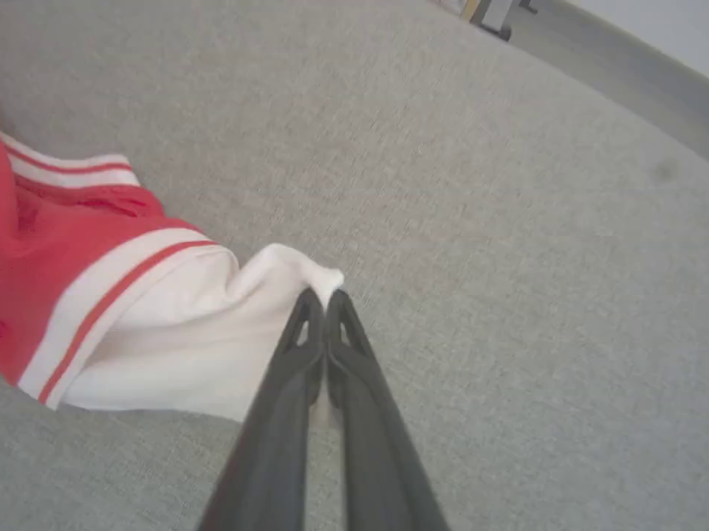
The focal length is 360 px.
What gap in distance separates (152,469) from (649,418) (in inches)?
10.39

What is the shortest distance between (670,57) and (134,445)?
112.6cm

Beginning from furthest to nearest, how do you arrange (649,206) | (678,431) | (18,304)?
(649,206)
(678,431)
(18,304)

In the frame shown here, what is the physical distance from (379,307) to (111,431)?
0.142 meters

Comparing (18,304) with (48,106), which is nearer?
(18,304)

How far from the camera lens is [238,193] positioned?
189 millimetres

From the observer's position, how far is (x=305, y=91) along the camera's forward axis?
224 mm

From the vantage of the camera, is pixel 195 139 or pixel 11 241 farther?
pixel 195 139

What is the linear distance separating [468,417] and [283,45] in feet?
0.813

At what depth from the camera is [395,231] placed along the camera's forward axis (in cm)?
20.6

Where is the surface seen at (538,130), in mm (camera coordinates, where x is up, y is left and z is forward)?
(93, -125, 264)

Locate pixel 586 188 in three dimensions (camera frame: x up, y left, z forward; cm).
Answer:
(5.1, -15.2, 25.6)

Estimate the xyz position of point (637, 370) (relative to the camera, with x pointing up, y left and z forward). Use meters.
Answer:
(-0.060, -0.161, 0.224)

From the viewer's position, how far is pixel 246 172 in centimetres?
19.5

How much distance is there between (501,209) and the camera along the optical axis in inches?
9.06

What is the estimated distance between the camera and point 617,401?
21.5 cm

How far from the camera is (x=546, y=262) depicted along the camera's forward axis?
0.227 meters

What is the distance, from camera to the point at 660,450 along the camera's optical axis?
215mm

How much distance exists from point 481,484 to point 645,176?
24.4 centimetres

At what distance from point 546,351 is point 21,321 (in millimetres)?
256

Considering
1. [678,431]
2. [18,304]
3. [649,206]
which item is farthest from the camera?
[649,206]

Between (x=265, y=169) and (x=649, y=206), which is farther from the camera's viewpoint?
(x=649, y=206)

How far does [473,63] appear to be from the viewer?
0.275 metres
